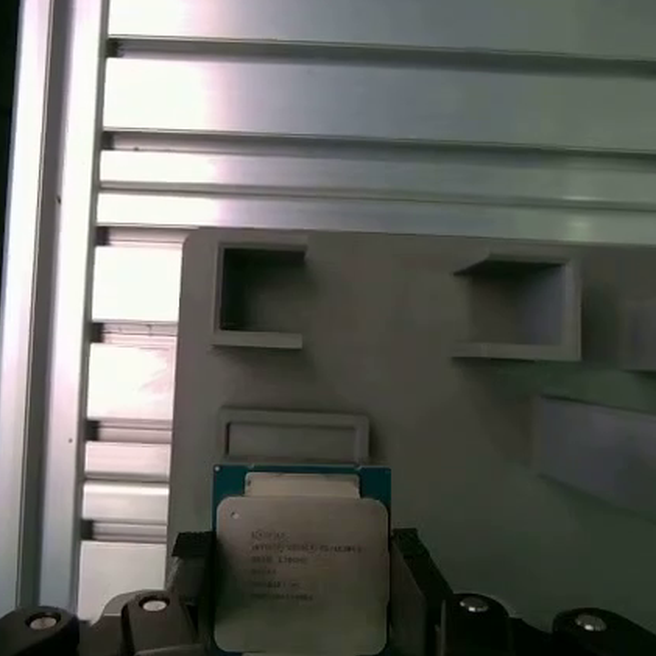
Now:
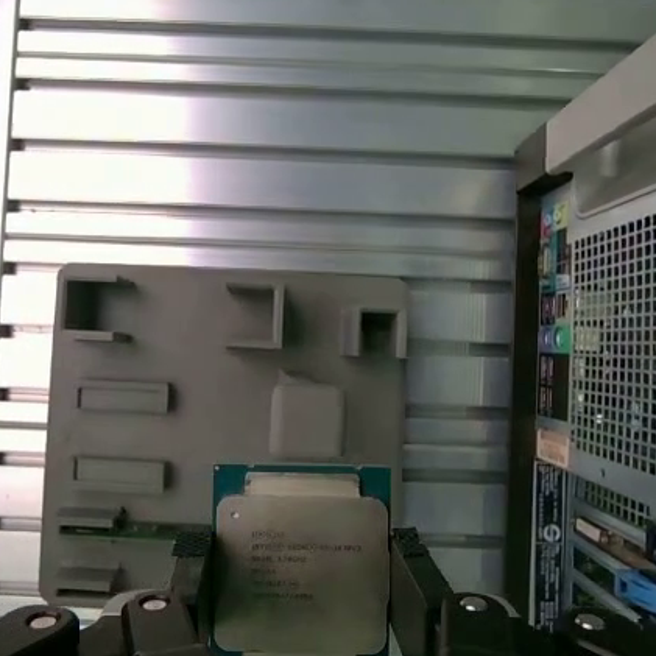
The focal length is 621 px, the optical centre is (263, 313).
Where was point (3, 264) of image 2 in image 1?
[96, 230]
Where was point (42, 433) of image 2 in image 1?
[160, 490]
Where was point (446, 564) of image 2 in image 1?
out of view
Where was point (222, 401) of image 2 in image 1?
[444, 440]
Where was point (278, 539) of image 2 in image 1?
moved
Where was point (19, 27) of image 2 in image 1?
out of view
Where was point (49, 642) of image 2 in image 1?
on the gripper
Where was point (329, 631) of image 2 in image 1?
moved
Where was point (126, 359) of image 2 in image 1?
[294, 375]
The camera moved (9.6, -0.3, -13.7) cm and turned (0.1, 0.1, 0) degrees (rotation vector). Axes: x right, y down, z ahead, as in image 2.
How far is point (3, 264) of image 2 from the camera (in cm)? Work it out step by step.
Match in image 1: (96, 230)
Lens distortion: small
With the camera's turn undone = (96, 230) rotated by (-0.1, -0.1, 0) degrees = (95, 231)
Disparity in x = 95 - 3 = 92 px
Pixels from centre = 95 - 263 = -168 px
Depth = (focal length × move right - pixels from centre × move ahead) / disparity = (621 × 9.6 - (-168) × (-13.7)) / 92 = (5961.6 - 2301.6) / 92 = 3660 / 92 = 39.8 cm
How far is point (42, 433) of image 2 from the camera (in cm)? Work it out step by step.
Match in image 1: (160, 490)
Lens distortion: small
With the camera's turn undone = (160, 490) rotated by (-0.1, -0.1, 0) degrees = (159, 491)
Disparity in x = 159 - 42 = 117 px
Pixels from centre = 159 - 263 = -104 px
Depth = (focal length × move right - pixels from centre × move ahead) / disparity = (621 × 9.6 - (-104) × (-13.7)) / 117 = (5961.6 - 1424.8) / 117 = 4536.8 / 117 = 38.8 cm
